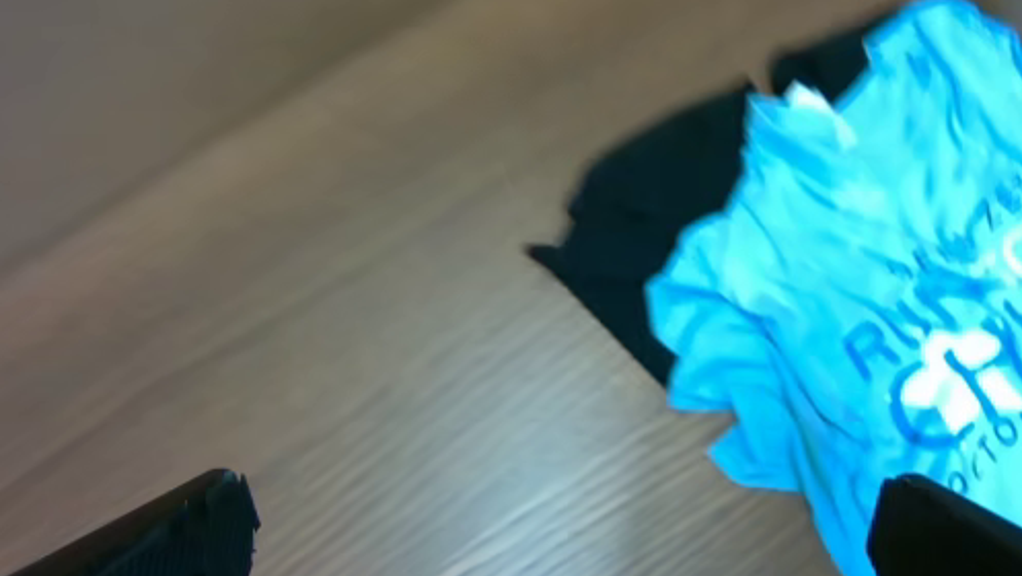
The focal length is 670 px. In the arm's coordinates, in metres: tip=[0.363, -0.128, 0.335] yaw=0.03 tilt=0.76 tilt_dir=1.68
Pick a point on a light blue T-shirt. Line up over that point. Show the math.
Light blue T-shirt: pixel (940, 303)
Where the gripper would land: (606, 494)
Error right in the image ≈ 0.214 m
Error up in the image ≈ 0.115 m
Image right, in the arm's axes = (cos(yaw), sin(yaw)) = (cos(0.03), sin(0.03)) = (1.000, 0.030)
Image up, in the arm's axes = (-sin(yaw), cos(yaw)) = (-0.030, 1.000)
Move = error right · image right + error up · image up = 0.214 · (1.000, 0.030) + 0.115 · (-0.030, 1.000) = (0.211, 0.121) m
Target = tip + move = (0.363, -0.128) + (0.211, 0.121) = (0.574, -0.007) m
Length of the move = √(0.211² + 0.121²) = 0.243 m
Lined up before moving (within 0.02 m)? 0.243 ≥ 0.02, so no
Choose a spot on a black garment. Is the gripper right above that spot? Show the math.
Black garment: pixel (661, 182)
Where the gripper would land: (606, 494)
Error right in the image ≈ 0.042 m
Error up in the image ≈ 0.208 m
Image right, in the arm's axes = (cos(yaw), sin(yaw)) = (cos(0.03), sin(0.03)) = (1.000, 0.030)
Image up, in the arm's axes = (-sin(yaw), cos(yaw)) = (-0.030, 1.000)
Move = error right · image right + error up · image up = 0.042 · (1.000, 0.030) + 0.208 · (-0.030, 1.000) = (0.036, 0.209) m
Target = tip + move = (0.363, -0.128) + (0.036, 0.209) = (0.399, 0.081) m
Length of the move = √(0.036² + 0.209²) = 0.212 m
Lined up (within 0.02 m)? 0.212 ≥ 0.02, so no
